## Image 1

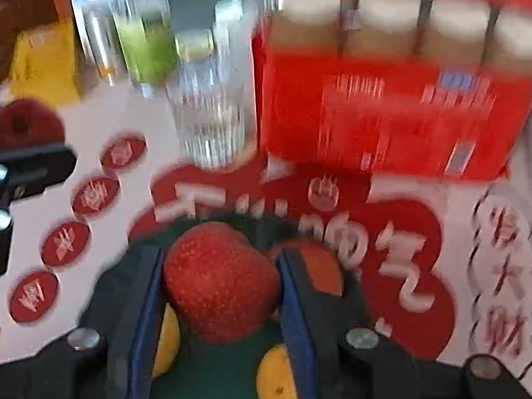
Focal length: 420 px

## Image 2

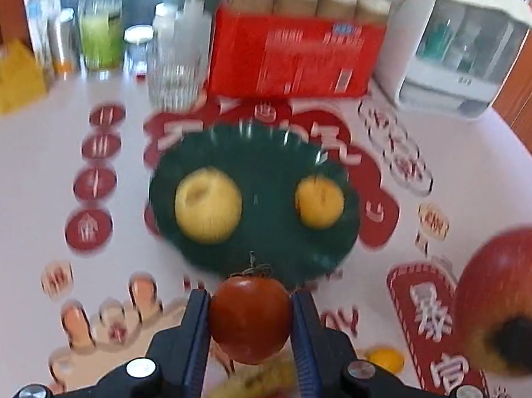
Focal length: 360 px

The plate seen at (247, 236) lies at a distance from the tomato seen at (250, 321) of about 11 inches.
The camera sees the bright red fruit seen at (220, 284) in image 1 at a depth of 4 inches.
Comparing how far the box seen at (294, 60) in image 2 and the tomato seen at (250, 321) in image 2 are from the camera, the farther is the box.
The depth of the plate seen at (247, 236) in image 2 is 15 inches.
